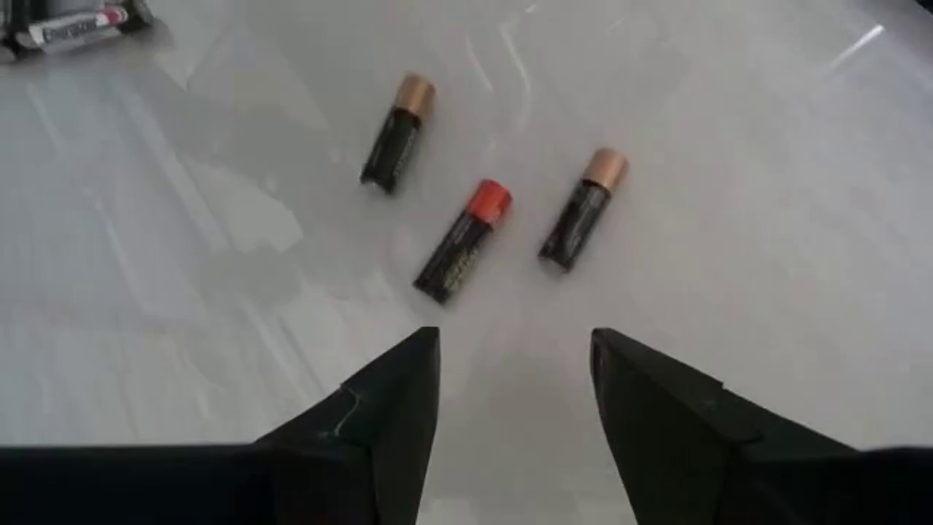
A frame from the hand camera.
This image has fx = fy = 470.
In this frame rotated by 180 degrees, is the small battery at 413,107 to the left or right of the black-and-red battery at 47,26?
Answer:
left
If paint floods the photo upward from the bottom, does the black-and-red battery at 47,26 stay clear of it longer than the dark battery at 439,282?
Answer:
yes
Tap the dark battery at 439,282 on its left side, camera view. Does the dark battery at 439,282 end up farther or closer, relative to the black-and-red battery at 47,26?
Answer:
farther
